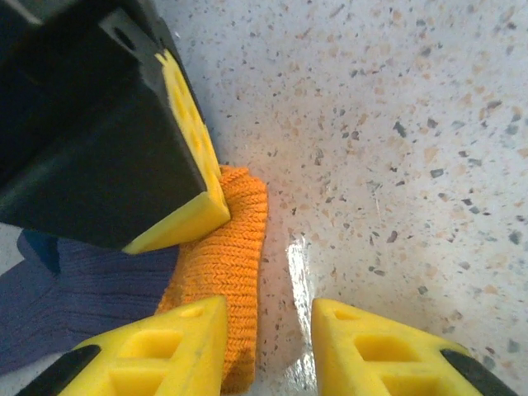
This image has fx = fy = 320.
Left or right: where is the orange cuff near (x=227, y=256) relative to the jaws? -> Left
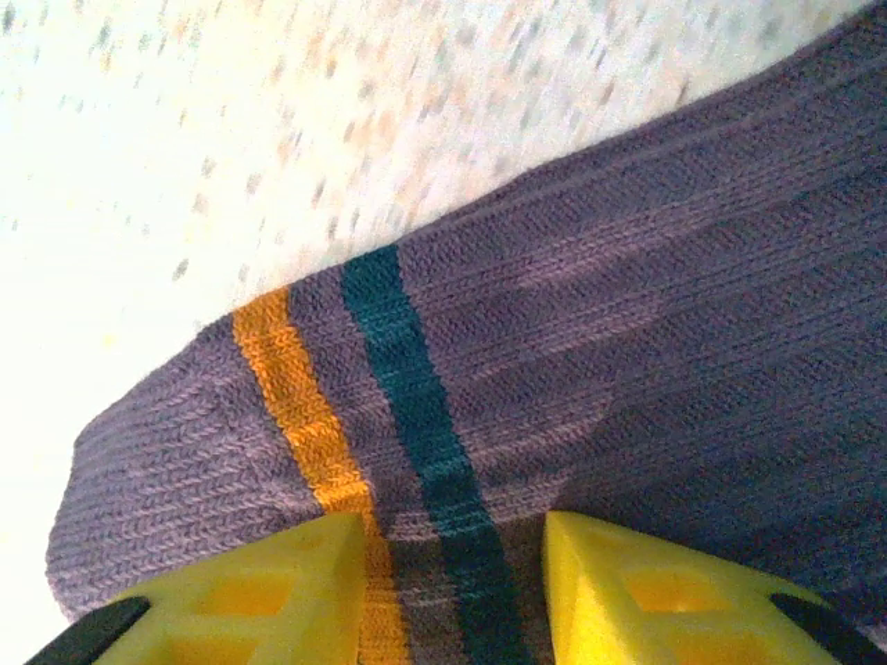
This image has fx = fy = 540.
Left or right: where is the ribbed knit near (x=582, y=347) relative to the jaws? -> Right
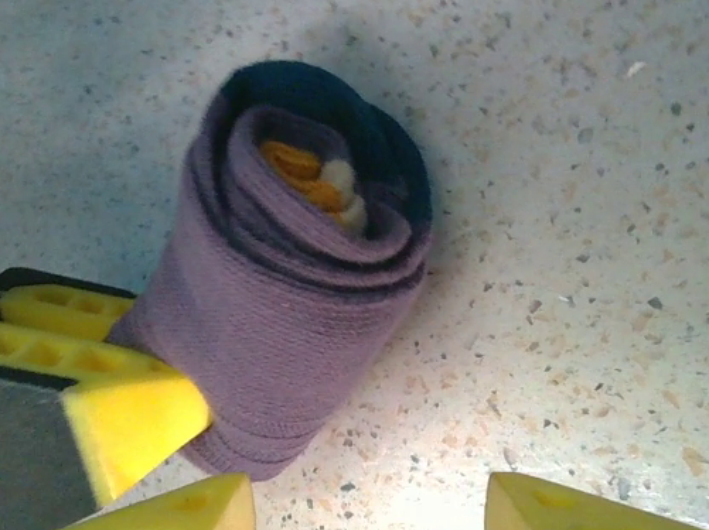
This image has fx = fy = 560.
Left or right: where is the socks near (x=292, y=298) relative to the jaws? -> Left
